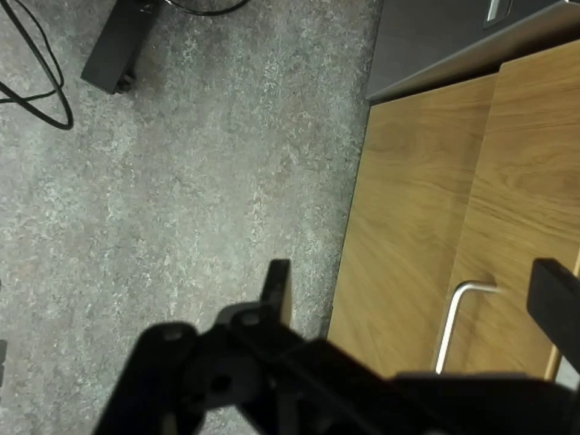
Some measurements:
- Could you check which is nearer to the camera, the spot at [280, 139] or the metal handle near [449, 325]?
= metal handle near [449, 325]
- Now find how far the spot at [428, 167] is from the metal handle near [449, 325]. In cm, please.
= 24.4
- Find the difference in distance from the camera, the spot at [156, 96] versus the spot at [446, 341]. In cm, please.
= 65.8
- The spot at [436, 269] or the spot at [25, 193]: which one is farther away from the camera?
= spot at [25, 193]
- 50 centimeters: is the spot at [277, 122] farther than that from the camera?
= Yes
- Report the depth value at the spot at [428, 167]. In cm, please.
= 52.8
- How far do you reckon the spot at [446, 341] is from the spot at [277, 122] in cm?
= 76.2
